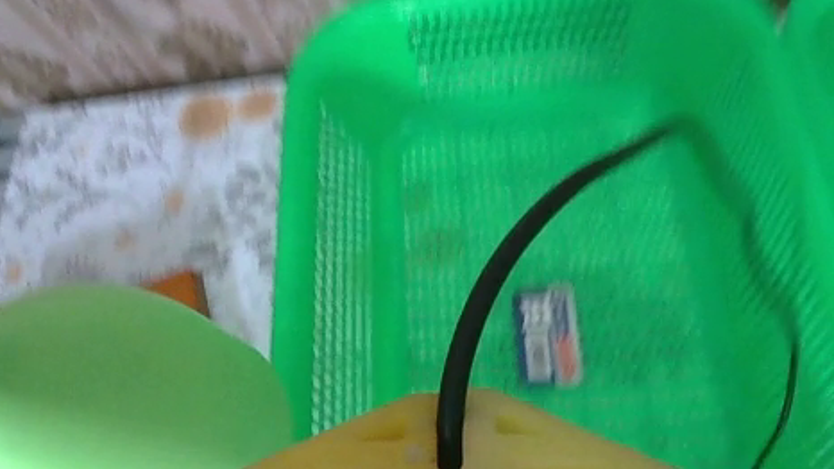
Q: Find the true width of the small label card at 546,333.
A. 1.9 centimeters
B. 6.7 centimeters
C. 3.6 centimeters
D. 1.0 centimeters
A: C.
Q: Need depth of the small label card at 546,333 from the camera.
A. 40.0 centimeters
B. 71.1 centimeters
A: A.
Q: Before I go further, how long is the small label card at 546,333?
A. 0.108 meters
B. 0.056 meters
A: B.
